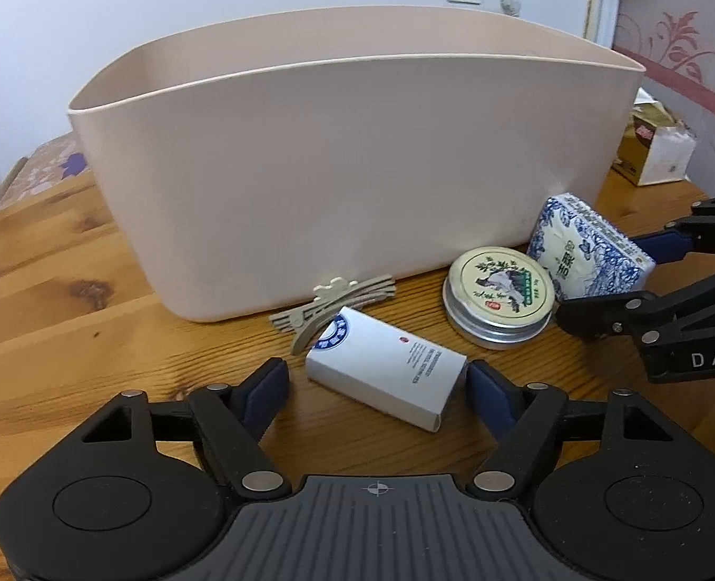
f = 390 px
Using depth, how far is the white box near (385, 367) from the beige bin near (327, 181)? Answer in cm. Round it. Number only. 7
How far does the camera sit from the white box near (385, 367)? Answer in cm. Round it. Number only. 15
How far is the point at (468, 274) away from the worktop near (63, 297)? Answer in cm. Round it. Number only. 25
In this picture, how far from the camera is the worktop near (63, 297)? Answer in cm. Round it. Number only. 21
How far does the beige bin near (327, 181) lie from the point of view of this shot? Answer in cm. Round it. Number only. 14
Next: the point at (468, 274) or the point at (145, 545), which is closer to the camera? point at (145, 545)
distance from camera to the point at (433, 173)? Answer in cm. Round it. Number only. 15
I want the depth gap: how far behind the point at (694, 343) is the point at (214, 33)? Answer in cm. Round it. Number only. 14
